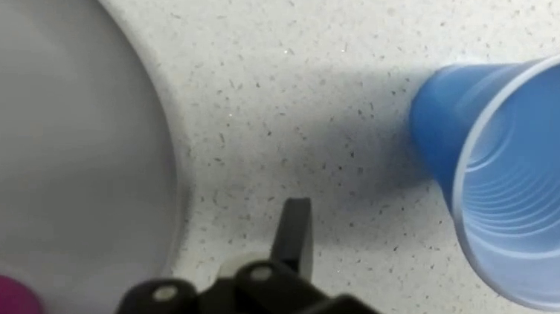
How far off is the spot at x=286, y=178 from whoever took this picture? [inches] About 11.3 inches.
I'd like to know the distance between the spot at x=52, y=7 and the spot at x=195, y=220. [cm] About 11.7 centimetres.
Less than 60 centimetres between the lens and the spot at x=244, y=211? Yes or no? Yes.
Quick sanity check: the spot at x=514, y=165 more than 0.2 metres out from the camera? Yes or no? Yes.
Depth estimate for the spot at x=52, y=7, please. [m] About 0.254 metres.
